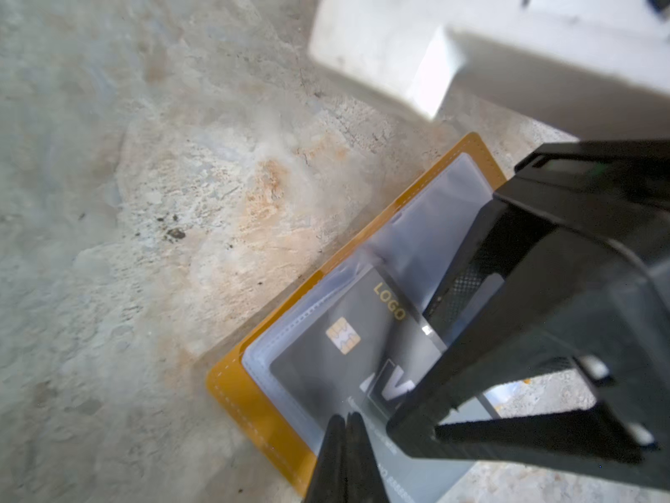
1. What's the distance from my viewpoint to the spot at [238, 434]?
10.3 centimeters.
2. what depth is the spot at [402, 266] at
12.9 centimeters.
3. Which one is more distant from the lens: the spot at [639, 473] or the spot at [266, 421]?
The spot at [266, 421].
